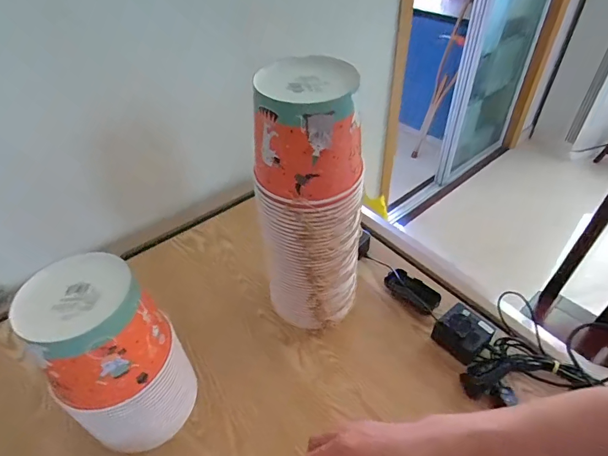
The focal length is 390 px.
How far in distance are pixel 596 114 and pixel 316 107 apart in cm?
246.6

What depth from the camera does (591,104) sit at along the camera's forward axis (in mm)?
2197

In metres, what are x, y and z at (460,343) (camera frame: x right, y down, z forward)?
(0.264, 0.195, 0.658)

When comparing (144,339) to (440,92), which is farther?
(440,92)

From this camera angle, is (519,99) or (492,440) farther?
(519,99)

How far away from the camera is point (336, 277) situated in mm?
633

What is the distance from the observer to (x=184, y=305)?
780 millimetres

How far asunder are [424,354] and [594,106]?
7.367ft

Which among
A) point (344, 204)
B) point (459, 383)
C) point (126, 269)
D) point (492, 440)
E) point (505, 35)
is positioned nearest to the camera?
point (492, 440)

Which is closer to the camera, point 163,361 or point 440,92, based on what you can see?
point 163,361

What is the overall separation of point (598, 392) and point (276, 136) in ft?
1.403

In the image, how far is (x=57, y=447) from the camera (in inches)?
23.96

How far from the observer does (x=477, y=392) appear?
61.3 centimetres

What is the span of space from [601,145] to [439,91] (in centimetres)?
98.9

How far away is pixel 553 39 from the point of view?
1.884 metres

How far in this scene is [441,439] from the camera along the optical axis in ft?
1.213

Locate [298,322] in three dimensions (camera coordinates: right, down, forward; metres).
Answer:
(-0.011, 0.177, 0.734)

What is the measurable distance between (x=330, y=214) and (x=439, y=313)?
337 mm

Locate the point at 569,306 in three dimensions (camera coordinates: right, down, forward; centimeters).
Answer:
(77.6, 23.0, 114.4)

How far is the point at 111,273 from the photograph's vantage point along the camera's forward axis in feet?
1.566

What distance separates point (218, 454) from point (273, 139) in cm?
49.0

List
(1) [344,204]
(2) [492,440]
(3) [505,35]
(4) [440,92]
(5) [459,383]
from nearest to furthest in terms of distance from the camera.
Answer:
(2) [492,440]
(1) [344,204]
(5) [459,383]
(3) [505,35]
(4) [440,92]

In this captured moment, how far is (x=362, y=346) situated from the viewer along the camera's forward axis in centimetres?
69.0
